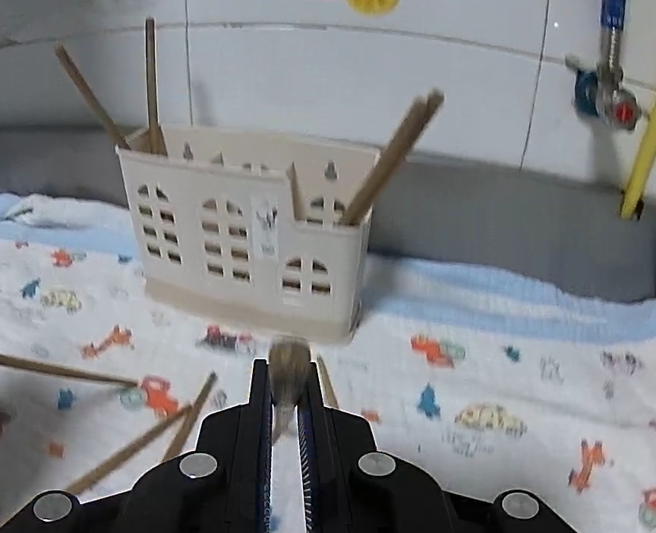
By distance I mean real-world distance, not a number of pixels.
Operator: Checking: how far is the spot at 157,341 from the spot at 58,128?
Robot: About 0.299 m.
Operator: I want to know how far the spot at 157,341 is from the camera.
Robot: About 0.358 m.
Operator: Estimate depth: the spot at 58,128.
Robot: About 0.460 m.
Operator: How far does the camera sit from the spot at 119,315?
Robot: About 0.380 m.
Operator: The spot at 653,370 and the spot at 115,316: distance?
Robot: About 0.497 m.
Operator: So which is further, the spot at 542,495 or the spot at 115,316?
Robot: The spot at 115,316.
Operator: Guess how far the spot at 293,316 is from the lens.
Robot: About 0.364 m.
